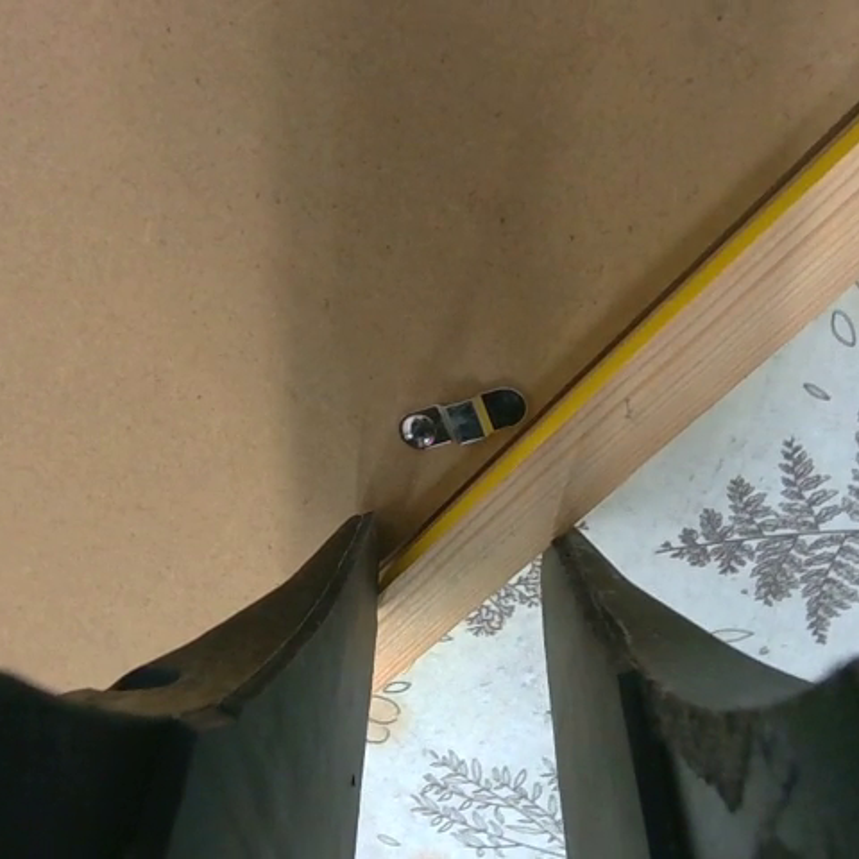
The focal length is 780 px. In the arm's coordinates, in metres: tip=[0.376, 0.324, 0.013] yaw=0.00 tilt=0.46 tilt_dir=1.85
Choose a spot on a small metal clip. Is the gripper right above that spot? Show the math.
Small metal clip: pixel (460, 417)
Spot straight below the gripper: (461, 533)
Error right in the image ≈ 0.000 m
Error up in the image ≈ 0.024 m
Image right, in the arm's axes = (cos(yaw), sin(yaw)) = (cos(0.00), sin(0.00)) = (1.000, 0.000)
Image up, in the arm's axes = (-sin(yaw), cos(yaw)) = (0.000, 1.000)
Move = error right · image right + error up · image up = 0.000 · (1.000, 0.000) + 0.024 · (0.000, 1.000) = (0.000, 0.024) m
Target = tip + move = (0.376, 0.324) + (0.000, 0.024) = (0.376, 0.348) m
Length of the move = √(0.000² + 0.024²) = 0.024 m
Lined up (within 0.02 m)? 0.024 ≥ 0.02, so no
